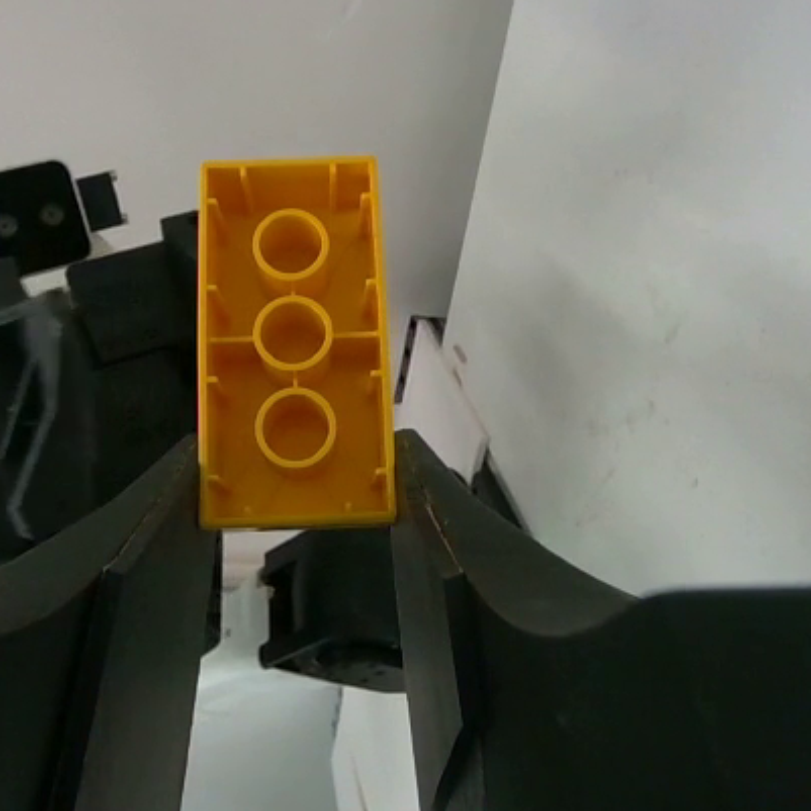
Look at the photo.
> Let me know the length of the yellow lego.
Roughly 5.9 cm.
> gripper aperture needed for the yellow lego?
Around 3.0 cm across.
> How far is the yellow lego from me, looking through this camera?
About 12.4 cm.
